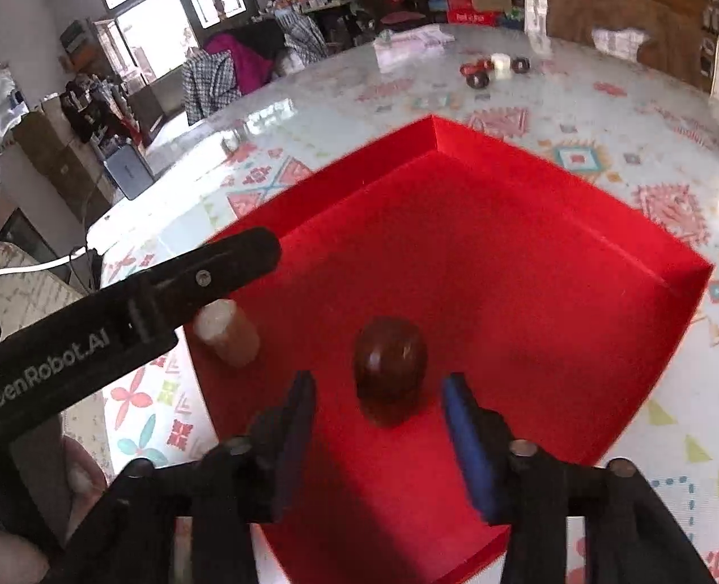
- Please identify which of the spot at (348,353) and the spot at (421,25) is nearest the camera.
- the spot at (348,353)
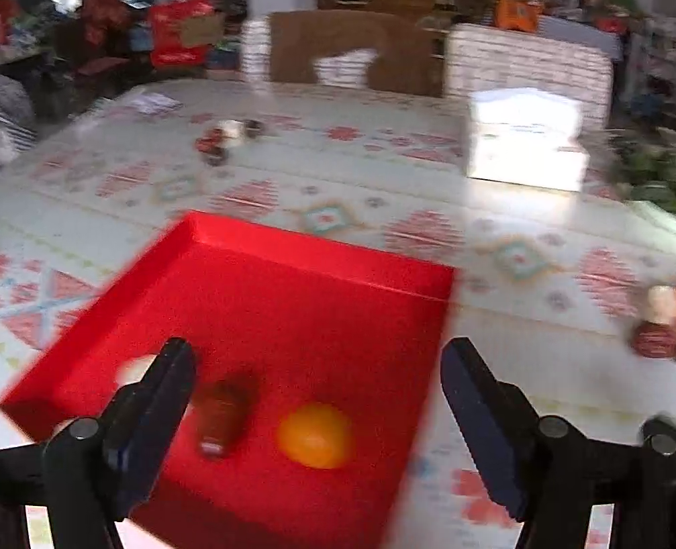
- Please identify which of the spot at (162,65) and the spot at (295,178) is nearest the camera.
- the spot at (295,178)
